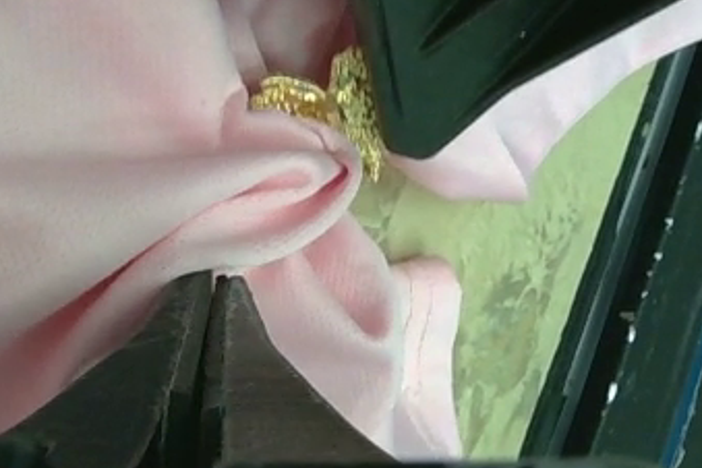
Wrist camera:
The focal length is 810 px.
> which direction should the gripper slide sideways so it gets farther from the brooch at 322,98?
left
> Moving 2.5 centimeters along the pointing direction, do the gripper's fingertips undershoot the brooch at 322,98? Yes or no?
yes
